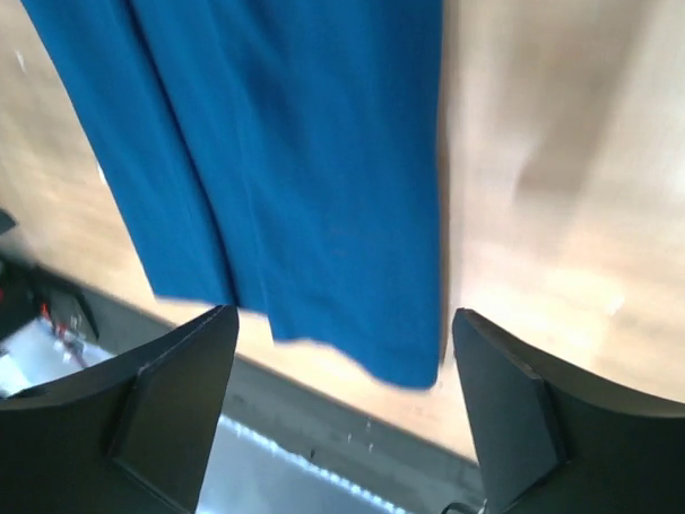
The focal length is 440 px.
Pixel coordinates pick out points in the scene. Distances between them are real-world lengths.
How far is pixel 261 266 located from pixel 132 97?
116 mm

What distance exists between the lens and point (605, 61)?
13.5 centimetres

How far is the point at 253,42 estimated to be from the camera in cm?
18.8

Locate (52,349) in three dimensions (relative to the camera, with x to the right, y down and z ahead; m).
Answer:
(-0.392, 0.126, 0.600)

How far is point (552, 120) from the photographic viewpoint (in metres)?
0.152

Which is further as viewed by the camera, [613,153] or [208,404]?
[613,153]

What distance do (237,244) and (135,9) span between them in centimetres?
13.2

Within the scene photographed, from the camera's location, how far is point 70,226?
0.382 m

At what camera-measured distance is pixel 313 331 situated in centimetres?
27.7

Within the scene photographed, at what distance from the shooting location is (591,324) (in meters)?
0.191

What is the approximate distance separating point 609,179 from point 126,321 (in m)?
0.428

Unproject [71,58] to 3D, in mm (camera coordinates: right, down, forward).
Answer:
(-149, -109, 244)

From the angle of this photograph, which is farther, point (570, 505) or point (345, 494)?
point (345, 494)

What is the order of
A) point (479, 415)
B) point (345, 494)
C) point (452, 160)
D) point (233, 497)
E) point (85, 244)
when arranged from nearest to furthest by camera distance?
1. point (479, 415)
2. point (452, 160)
3. point (85, 244)
4. point (345, 494)
5. point (233, 497)

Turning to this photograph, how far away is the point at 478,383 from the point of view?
11.6cm

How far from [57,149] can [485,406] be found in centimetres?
34.0

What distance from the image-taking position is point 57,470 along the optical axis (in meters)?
0.061

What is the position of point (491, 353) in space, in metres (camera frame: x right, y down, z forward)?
(0.036, 0.023, 0.105)

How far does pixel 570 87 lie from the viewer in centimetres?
14.4

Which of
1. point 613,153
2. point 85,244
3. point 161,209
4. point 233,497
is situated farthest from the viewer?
point 233,497

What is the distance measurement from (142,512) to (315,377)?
0.813ft

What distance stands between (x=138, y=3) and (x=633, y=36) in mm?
206

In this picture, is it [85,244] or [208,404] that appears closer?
[208,404]
